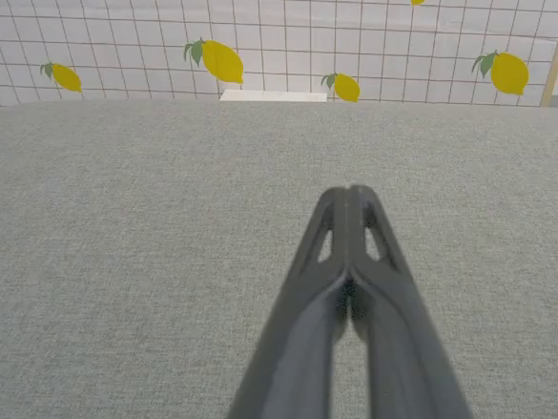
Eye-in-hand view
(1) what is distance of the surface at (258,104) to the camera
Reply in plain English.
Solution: Roughly 47.4 centimeters from the viewpoint.
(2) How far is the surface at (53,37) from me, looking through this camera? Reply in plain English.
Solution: 98.5 centimeters.
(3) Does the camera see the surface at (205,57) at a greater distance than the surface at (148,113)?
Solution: yes
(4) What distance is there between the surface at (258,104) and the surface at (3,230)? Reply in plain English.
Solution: Looks like 24.5 centimeters.
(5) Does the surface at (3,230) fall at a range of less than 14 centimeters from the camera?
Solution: no
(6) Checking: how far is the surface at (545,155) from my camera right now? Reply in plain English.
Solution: Roughly 36.9 centimeters from the viewpoint.
